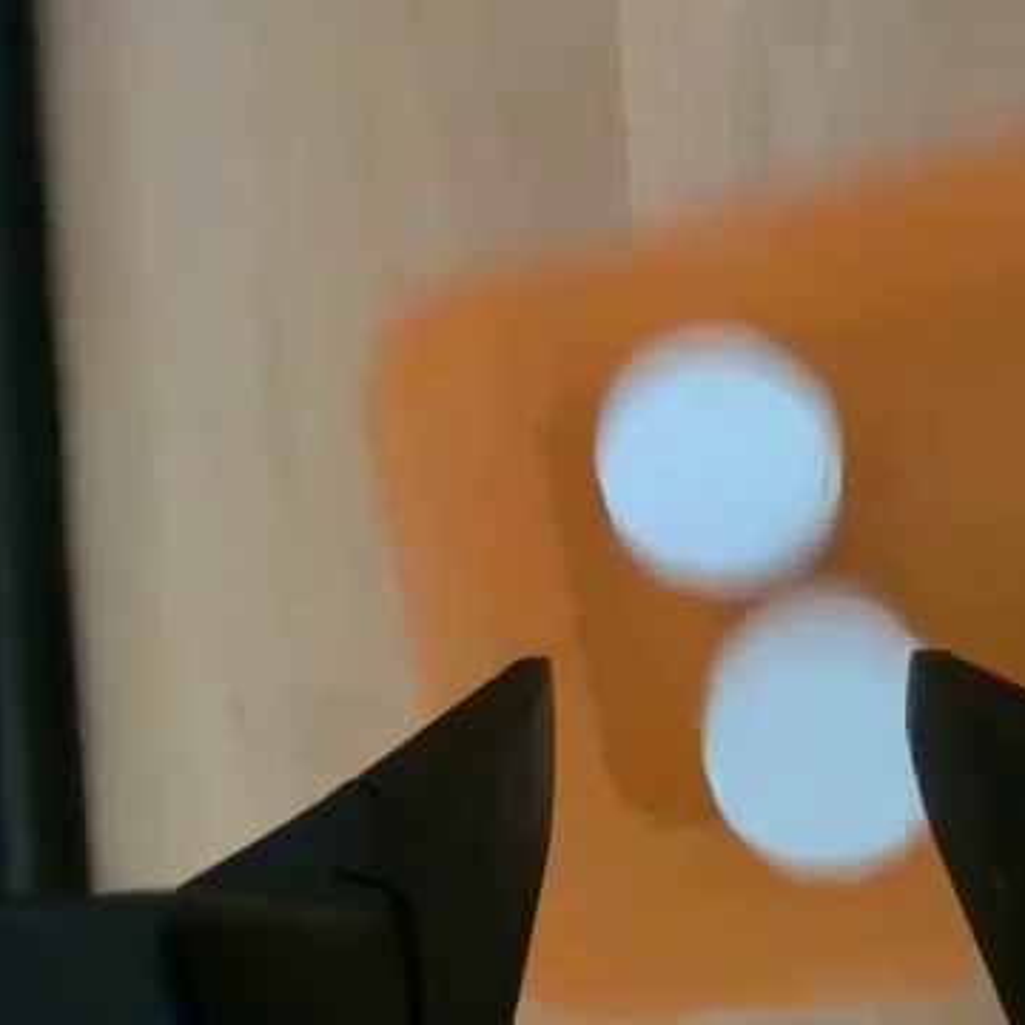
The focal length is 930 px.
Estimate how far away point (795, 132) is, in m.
0.187
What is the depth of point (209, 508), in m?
0.219
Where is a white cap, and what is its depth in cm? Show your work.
Location: (718, 439)
Edges: (596, 459), (841, 459)
Apparent size = 841 − 596 = 245 px
Actual size ≈ 3.6 cm
Depth = focal length × actual size ÷ apparent size = 930 × 3.6 ÷ 245 = 13.7 cm
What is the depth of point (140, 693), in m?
0.226
